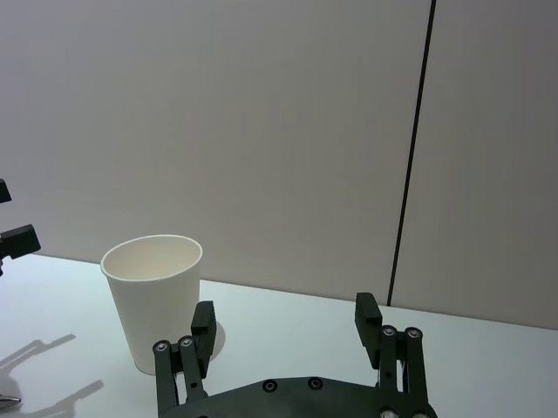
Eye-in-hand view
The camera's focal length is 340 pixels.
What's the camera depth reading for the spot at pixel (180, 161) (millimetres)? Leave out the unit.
437
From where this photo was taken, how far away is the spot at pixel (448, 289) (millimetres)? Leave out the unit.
422
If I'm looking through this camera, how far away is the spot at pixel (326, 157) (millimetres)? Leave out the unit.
395
